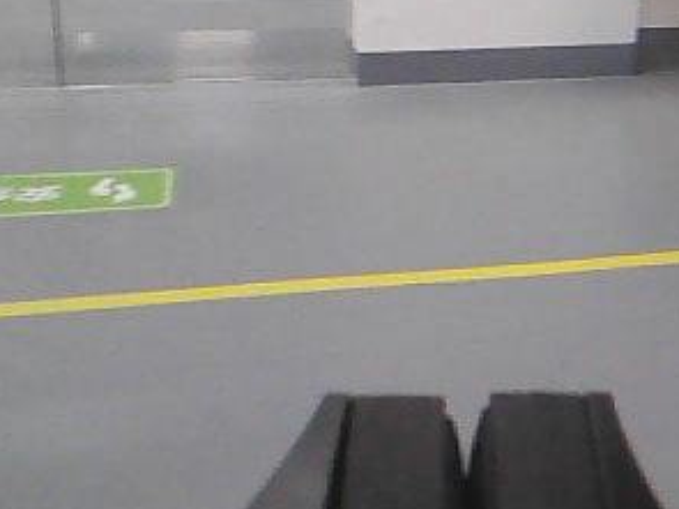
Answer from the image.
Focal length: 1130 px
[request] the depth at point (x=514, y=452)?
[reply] 0.11 meters
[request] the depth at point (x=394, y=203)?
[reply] 2.71 meters
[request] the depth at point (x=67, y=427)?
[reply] 1.88 meters
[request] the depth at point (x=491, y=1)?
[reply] 3.88 meters
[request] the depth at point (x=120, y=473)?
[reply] 1.76 meters
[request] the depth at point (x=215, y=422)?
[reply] 1.86 meters
